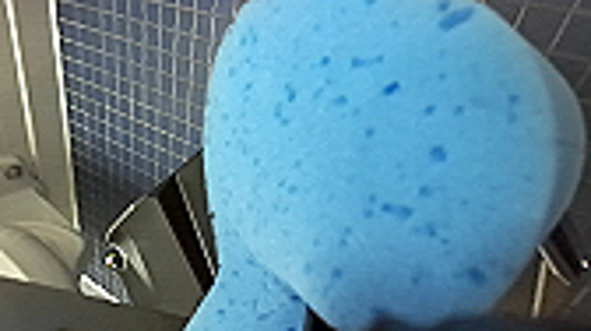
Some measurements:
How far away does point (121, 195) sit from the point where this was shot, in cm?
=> 101.1 cm
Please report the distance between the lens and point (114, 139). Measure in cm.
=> 93.0 cm
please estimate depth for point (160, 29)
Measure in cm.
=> 70.9 cm
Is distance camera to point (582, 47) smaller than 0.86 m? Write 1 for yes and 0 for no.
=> 1
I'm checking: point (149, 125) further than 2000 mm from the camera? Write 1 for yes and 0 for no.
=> 0
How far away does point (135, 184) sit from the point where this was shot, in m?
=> 0.956 m
